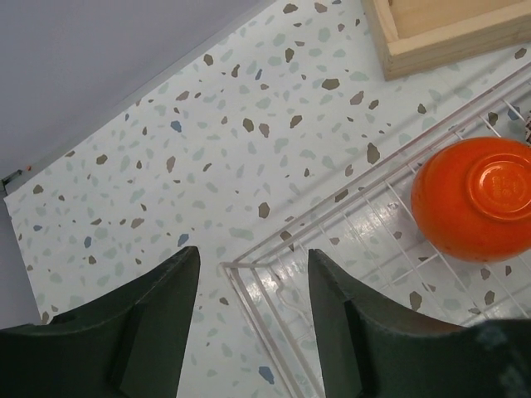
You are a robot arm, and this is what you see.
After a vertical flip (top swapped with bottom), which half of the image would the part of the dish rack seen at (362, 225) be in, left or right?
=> Right.
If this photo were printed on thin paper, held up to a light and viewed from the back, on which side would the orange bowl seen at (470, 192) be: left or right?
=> Left.
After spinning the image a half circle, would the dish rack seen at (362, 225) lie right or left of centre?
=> Left.
